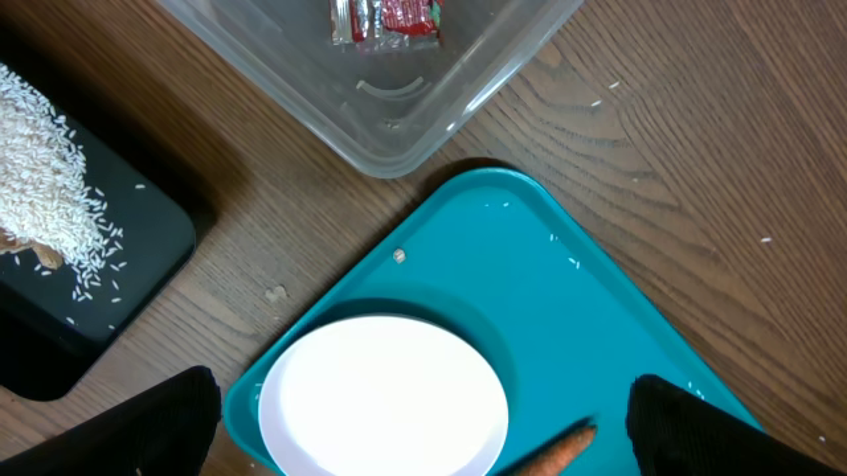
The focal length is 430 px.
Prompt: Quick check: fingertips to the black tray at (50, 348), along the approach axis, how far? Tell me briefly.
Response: About 172 millimetres.

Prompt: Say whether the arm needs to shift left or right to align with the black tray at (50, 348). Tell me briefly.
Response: Left, no doubt.

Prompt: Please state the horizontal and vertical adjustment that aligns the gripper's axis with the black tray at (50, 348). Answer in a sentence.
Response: Shift 272 millimetres to the left and 136 millimetres down.

